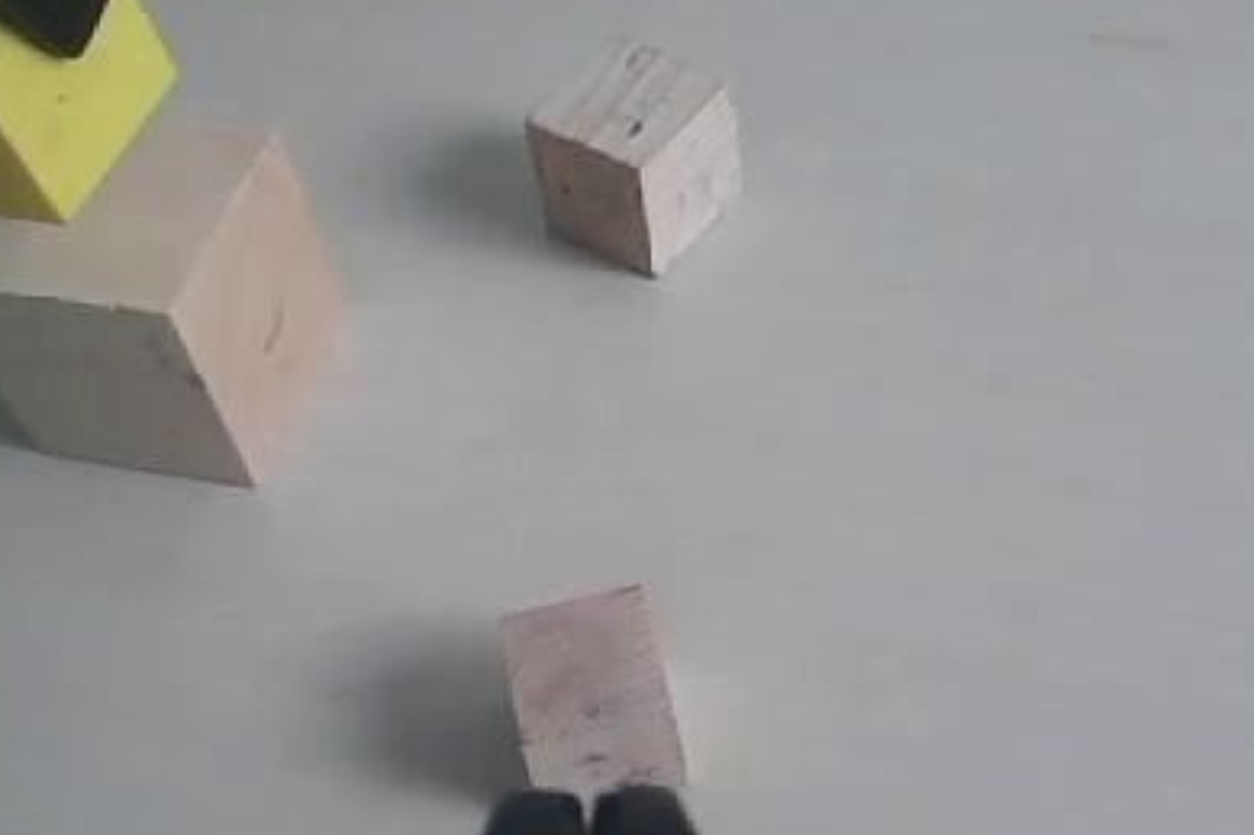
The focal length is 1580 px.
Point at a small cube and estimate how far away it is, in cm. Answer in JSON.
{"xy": [156, 333], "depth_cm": 44.7}
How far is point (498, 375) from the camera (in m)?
0.514
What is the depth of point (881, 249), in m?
0.524
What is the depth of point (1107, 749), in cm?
40.1
